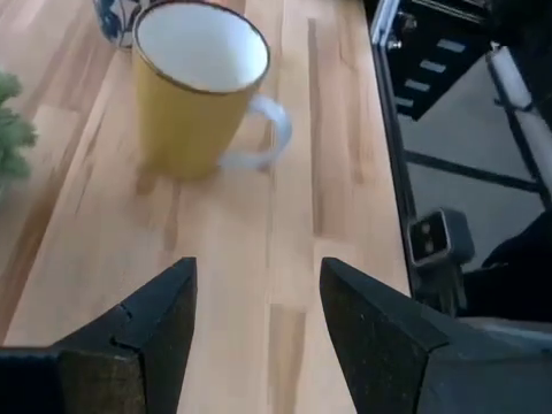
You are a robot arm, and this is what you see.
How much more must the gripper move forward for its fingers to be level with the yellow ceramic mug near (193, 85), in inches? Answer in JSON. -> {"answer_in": 5.9}
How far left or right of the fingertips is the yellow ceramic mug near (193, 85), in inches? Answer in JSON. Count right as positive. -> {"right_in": -1.3}
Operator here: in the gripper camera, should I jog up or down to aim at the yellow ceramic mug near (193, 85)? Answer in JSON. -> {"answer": "up"}
